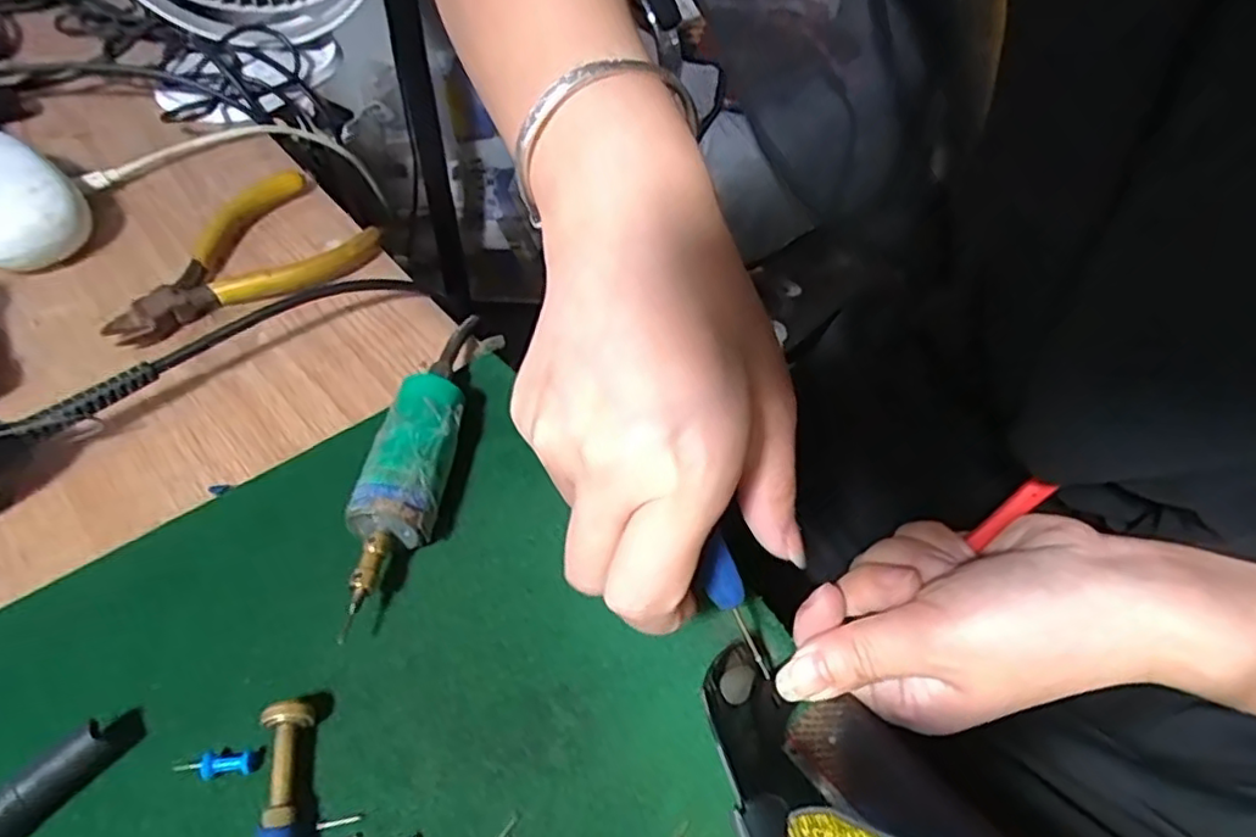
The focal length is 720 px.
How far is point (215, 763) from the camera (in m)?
0.21
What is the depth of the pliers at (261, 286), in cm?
34.2
